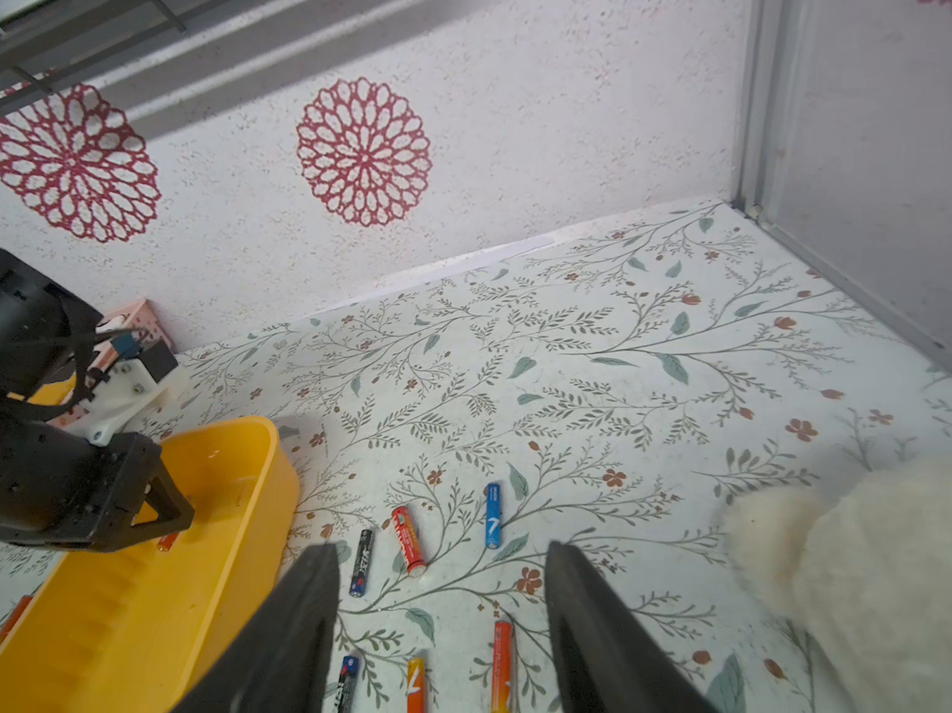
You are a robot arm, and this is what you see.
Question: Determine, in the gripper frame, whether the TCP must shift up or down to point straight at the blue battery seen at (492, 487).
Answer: down

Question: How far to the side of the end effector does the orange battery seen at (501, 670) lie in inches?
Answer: right by 1.3 inches

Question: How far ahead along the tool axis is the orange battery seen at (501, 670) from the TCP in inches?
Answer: 2.6 inches

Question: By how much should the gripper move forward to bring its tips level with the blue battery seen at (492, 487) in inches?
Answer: 6.7 inches

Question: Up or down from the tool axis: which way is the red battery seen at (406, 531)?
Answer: down

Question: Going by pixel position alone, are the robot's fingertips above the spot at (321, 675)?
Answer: yes

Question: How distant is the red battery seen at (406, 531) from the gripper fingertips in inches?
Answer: 9.0 inches

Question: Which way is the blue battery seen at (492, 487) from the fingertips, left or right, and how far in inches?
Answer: right by 1.5 inches

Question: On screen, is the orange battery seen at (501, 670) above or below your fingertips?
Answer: below

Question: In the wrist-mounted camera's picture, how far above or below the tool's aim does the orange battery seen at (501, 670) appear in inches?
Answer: down by 6.8 inches

